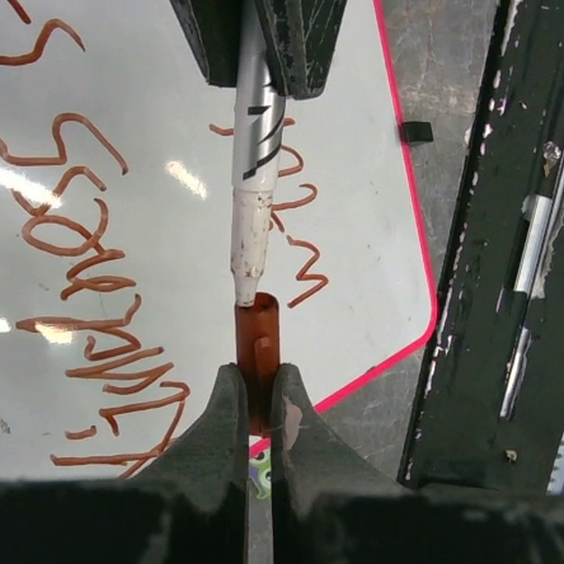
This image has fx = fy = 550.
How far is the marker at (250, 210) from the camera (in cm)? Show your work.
Real size ≈ 5.8 cm
Edges: (242, 308), (265, 44)
Apparent size = √((265 − 242)² + (308 − 44)²) = 265 px
Distance = focal length × real size ÷ apparent size = 550 × 5.8 ÷ 265 = 12.0 cm
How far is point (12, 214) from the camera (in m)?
0.201
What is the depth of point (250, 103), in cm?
10.3
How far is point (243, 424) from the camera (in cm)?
10.5
